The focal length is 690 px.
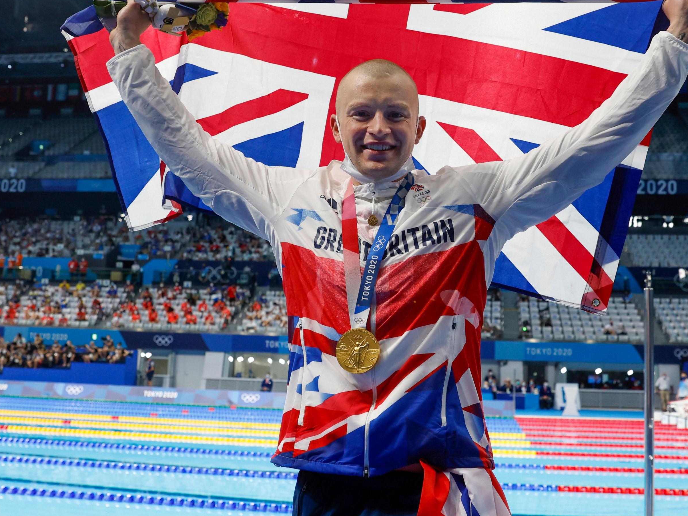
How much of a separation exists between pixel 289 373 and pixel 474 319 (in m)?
0.43

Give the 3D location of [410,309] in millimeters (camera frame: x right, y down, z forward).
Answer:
(130, 101, 1338)

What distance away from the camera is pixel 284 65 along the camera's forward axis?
2954 mm

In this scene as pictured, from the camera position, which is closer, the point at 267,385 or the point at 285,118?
the point at 285,118

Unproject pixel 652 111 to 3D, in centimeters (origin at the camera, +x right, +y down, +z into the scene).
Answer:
(65, -31, 142)

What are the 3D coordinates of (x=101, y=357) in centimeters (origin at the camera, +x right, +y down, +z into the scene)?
(-693, 284, 2003)

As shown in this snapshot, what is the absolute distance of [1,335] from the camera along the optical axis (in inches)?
892

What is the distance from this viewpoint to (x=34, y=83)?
1402 inches

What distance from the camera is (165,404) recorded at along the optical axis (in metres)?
17.0

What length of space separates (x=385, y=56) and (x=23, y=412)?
42.4ft

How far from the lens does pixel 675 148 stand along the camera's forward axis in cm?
2810

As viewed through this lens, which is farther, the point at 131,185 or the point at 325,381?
the point at 131,185

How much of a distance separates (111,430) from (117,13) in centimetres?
1019

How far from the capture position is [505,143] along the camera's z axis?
2620 millimetres

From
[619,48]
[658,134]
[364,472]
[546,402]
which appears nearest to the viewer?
[364,472]

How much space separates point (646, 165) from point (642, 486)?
23615mm

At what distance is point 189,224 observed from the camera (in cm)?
3053

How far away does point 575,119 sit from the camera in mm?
2545

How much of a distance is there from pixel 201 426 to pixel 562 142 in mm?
11740

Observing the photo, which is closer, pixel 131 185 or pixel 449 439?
pixel 449 439

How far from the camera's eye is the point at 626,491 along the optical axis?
22.9 ft

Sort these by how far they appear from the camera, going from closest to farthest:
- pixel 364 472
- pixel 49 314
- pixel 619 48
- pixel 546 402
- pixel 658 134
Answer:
pixel 364 472
pixel 619 48
pixel 546 402
pixel 49 314
pixel 658 134

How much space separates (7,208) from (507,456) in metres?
30.3
